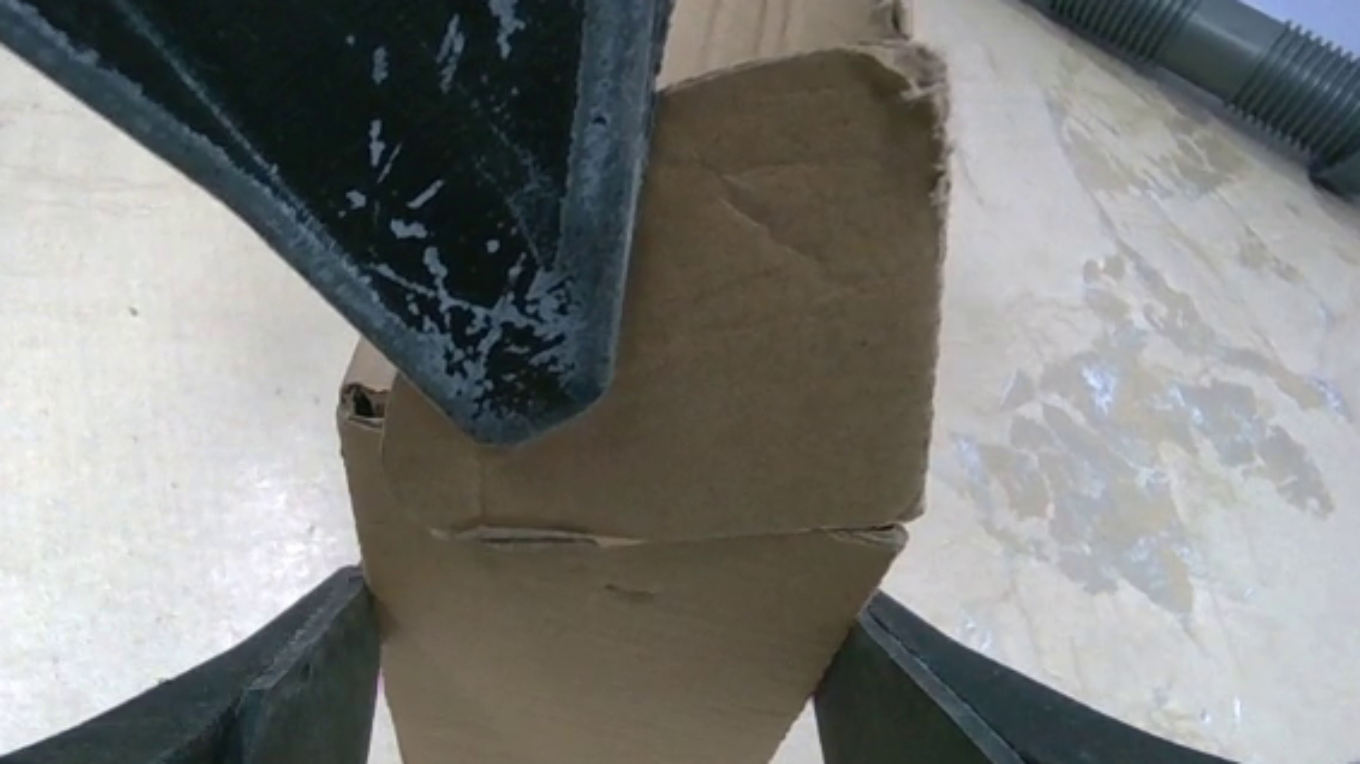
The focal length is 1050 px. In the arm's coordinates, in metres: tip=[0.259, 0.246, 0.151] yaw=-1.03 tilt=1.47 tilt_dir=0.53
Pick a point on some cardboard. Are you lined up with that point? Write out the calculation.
Cardboard: pixel (625, 568)
Spot straight below the gripper: (599, 556)
Offset right in the picture ≈ -0.002 m
Offset up in the picture ≈ -0.015 m
Picture right, in the arm's axes = (cos(yaw), sin(yaw)) = (cos(-1.03), sin(-1.03)) = (0.515, -0.857)
Picture up, in the arm's axes = (-sin(yaw), cos(yaw)) = (0.857, 0.515)
Move = offset right * picture right + offset up * picture up = -0.002 * (0.515, -0.857) + (-0.015) * (0.857, 0.515) = (-0.014, -0.006) m
New position = tip + move = (0.259, 0.246) + (-0.014, -0.006) = (0.245, 0.240) m
Length of the move = sqrt((-0.014)^2 + (-0.006)^2) = 0.015 m
Lined up (within 0.02 m)? 0.015 < 0.02, so yes
